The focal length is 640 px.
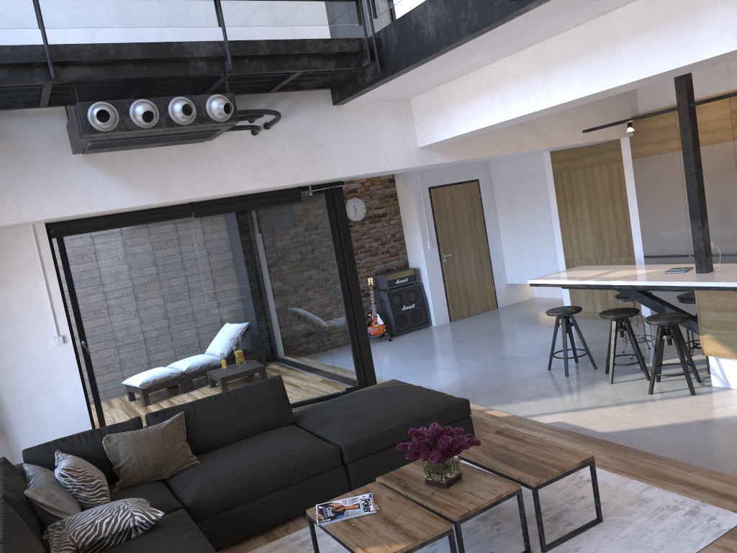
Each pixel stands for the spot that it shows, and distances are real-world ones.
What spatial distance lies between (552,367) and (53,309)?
15.5 ft

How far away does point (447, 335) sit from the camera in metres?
9.07

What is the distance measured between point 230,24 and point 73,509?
3.12 m

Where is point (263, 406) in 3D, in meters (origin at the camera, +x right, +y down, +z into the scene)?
(-0.72, 0.83, 4.38)

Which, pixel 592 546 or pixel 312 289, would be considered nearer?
pixel 592 546

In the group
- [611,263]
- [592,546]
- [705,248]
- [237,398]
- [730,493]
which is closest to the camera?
[592,546]

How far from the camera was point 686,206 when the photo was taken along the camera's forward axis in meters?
7.00

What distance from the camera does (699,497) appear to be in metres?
3.27

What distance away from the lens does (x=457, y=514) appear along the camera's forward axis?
2.80 meters

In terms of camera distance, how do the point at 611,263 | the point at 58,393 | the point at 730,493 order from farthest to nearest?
the point at 611,263, the point at 58,393, the point at 730,493

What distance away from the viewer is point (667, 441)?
4450mm

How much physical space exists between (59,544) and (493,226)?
851 cm

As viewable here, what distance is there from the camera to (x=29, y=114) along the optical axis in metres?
4.34

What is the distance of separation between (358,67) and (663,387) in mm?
3712

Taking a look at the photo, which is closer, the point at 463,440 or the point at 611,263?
the point at 463,440

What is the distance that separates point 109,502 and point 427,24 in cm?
342

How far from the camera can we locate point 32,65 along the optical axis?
375cm

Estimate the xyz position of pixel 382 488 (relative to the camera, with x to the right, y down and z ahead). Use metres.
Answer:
(0.07, 1.01, 3.19)

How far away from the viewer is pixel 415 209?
970 cm

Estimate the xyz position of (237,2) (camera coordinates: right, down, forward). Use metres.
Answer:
(-0.88, -1.90, 4.28)

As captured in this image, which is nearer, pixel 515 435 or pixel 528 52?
pixel 515 435

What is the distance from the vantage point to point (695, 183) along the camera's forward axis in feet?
17.7

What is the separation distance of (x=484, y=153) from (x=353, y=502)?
4.18 meters
